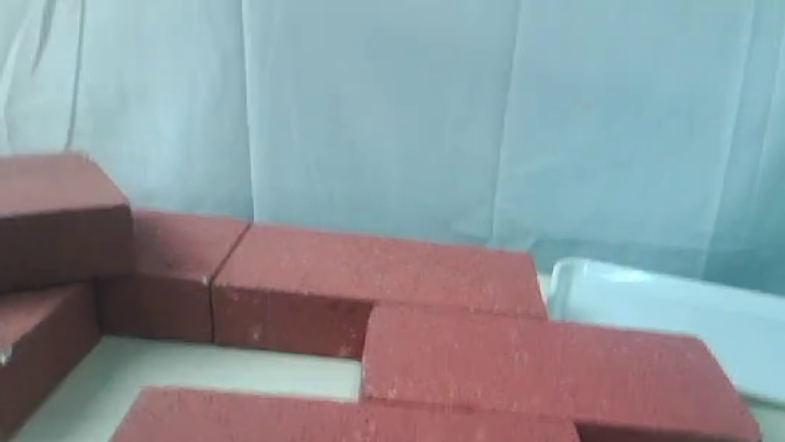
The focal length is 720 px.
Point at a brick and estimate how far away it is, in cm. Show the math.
Position in the image: (668, 432)
Edges: (363, 383), (757, 428)
Size in pixels = sqrt((757 - 363)^2 + (428 - 383)^2) = 397 px
Real size ≈ 23.0 cm
Distance from the camera = focal length * real size / size in pixels = 720 * 23.0 / 397 = 41.7 cm
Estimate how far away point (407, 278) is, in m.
0.543
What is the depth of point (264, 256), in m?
0.547
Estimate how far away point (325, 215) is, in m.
0.712
